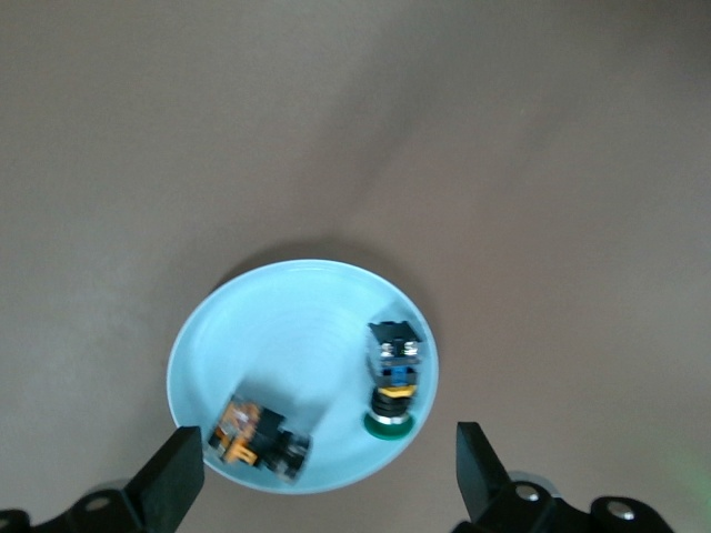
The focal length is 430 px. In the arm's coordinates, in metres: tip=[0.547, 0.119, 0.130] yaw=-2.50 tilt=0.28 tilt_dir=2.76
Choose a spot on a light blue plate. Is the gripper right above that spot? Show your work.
Light blue plate: at (279, 334)
Spot straight below the gripper: (313, 298)
Gap right in the picture ~ -0.026 m
Gap up in the picture ~ -0.026 m
Picture right, in the arm's axes = (cos(yaw), sin(yaw)) = (cos(-2.50), sin(-2.50)) = (-0.801, -0.598)
Picture up, in the arm's axes = (-sin(yaw), cos(yaw)) = (0.598, -0.801)
Move = gap right * picture right + gap up * picture up = -0.026 * (-0.801, -0.598) + (-0.026) * (0.598, -0.801) = (0.005, 0.036) m
New position = tip + move = (0.547, 0.119) + (0.005, 0.036) = (0.552, 0.155) m
Length of the move = sqrt(0.005**2 + 0.036**2) = 0.036 m
Lined up (within 0.02 m)? 0.036 >= 0.02, so no
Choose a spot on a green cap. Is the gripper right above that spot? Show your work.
Green cap: at (389, 428)
Spot straight below the gripper: (313, 298)
Gap right in the picture ~ 0.047 m
Gap up in the picture ~ -0.094 m
Picture right, in the arm's axes = (cos(yaw), sin(yaw)) = (cos(-2.50), sin(-2.50)) = (-0.801, -0.598)
Picture up, in the arm's axes = (-sin(yaw), cos(yaw)) = (0.598, -0.801)
Move = gap right * picture right + gap up * picture up = 0.047 * (-0.801, -0.598) + (-0.094) * (0.598, -0.801) = (-0.094, 0.047) m
New position = tip + move = (0.547, 0.119) + (-0.094, 0.047) = (0.453, 0.166) m
Length of the move = sqrt((-0.094)**2 + 0.047**2) = 0.105 m
Lined up (within 0.02 m)? 0.105 >= 0.02, so no
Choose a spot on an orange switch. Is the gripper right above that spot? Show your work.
Orange switch: at (258, 436)
Spot straight below the gripper: (313, 298)
Gap right in the picture ~ -0.044 m
Gap up in the picture ~ -0.088 m
Picture right, in the arm's axes = (cos(yaw), sin(yaw)) = (cos(-2.50), sin(-2.50)) = (-0.801, -0.598)
Picture up, in the arm's axes = (-sin(yaw), cos(yaw)) = (0.598, -0.801)
Move = gap right * picture right + gap up * picture up = -0.044 * (-0.801, -0.598) + (-0.088) * (0.598, -0.801) = (-0.017, 0.097) m
New position = tip + move = (0.547, 0.119) + (-0.017, 0.097) = (0.530, 0.216) m
Length of the move = sqrt((-0.017)**2 + 0.097**2) = 0.098 m
Lined up (within 0.02 m)? 0.098 >= 0.02, so no
